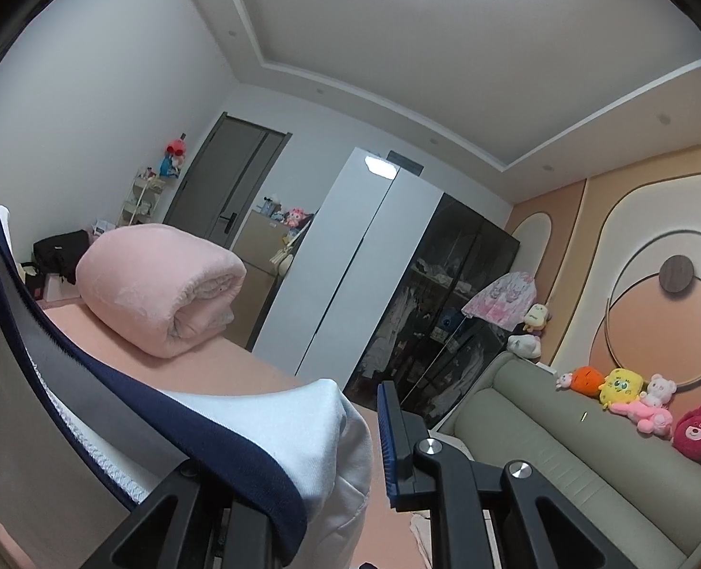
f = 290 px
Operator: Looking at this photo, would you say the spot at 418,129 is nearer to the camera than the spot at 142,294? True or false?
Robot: false
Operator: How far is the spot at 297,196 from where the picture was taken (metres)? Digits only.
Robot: 2.64
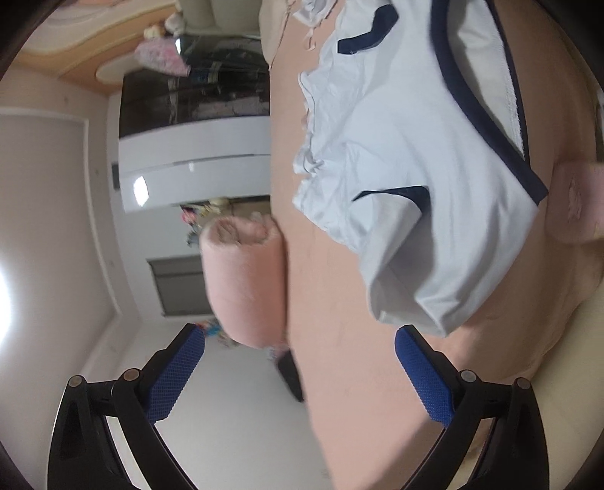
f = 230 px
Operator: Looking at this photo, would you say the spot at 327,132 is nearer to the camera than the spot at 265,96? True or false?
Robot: true
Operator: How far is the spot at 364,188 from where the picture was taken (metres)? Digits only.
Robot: 0.23
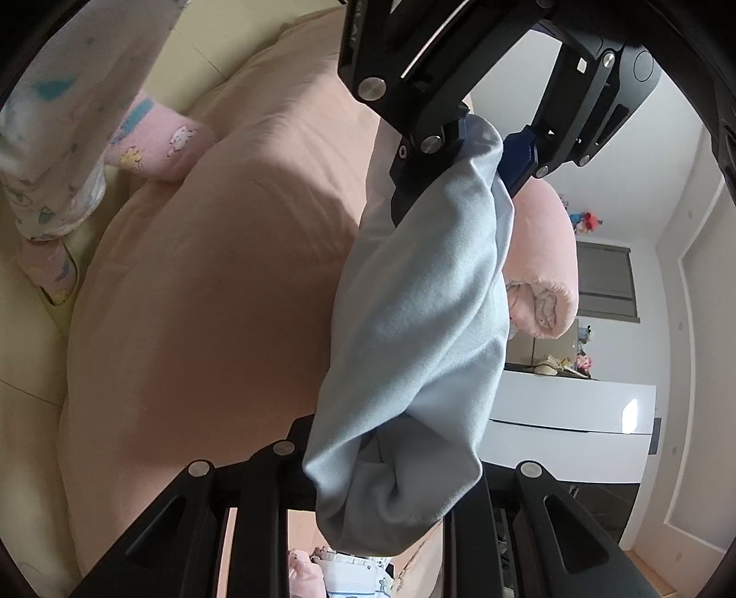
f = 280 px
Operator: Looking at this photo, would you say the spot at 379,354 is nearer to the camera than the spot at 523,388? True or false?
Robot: true
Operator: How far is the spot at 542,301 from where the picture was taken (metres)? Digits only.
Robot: 1.00
